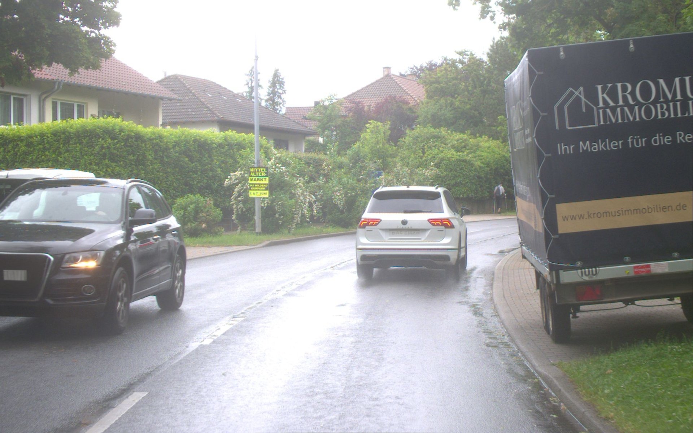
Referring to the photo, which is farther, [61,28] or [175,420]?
[61,28]

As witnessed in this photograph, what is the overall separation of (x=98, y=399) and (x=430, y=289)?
11.1m

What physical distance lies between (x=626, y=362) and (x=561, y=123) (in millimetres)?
2144

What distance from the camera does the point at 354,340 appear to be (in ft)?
43.1

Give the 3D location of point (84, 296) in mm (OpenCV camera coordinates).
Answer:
(-2690, 863, 12796)

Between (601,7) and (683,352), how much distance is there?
22.3m

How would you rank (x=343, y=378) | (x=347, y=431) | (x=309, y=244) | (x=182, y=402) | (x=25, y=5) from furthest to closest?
(x=309, y=244) > (x=25, y=5) > (x=343, y=378) > (x=182, y=402) > (x=347, y=431)

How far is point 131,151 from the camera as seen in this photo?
118 ft

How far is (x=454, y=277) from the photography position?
19950 millimetres

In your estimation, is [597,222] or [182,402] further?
[597,222]

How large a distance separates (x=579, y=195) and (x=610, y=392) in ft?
7.96

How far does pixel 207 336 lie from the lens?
13.0m

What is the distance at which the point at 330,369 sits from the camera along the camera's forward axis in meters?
10.8

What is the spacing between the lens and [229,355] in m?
11.6

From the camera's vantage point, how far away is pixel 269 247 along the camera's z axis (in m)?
31.6

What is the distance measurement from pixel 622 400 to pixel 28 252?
6.85m

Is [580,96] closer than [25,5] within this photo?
Yes

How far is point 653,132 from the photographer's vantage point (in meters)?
10.8

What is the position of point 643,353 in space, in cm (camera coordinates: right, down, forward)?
(255, 120, 1052)

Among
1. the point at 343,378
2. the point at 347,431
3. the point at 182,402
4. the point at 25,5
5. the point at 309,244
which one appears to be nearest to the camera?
the point at 347,431

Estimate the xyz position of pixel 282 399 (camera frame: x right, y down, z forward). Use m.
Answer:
(-0.46, 1.40, 9.29)

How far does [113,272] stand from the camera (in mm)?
12942

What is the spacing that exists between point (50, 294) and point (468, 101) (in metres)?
66.5
